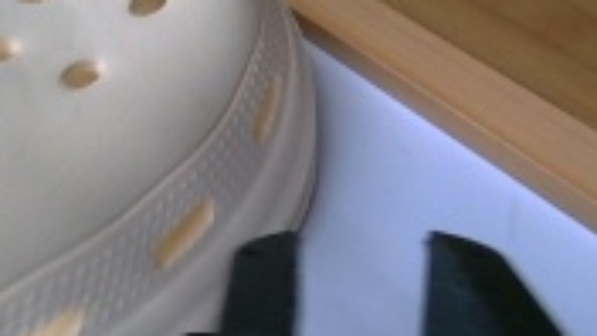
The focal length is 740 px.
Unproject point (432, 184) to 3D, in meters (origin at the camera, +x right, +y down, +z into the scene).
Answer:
(0.035, 0.005, 0.195)

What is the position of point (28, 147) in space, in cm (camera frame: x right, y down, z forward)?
(-4.7, -0.3, 12.8)

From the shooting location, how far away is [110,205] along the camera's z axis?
0.443 ft

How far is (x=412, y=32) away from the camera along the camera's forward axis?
0.22 meters

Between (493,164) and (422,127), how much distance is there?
0.02 metres

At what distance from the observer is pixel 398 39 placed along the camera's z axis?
0.22 m

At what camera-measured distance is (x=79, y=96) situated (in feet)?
0.45

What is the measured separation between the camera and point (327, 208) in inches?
7.61

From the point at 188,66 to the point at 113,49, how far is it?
1.5cm

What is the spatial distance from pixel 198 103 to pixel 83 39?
1.00 inches

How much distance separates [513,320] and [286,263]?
0.098 feet

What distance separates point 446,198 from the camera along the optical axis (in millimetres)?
192

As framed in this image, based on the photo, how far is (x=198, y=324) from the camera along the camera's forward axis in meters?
0.16

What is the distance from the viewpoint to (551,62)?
21.2 cm

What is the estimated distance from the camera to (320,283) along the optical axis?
0.18 m

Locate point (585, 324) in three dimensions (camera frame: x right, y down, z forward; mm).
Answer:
(66, 36, 167)
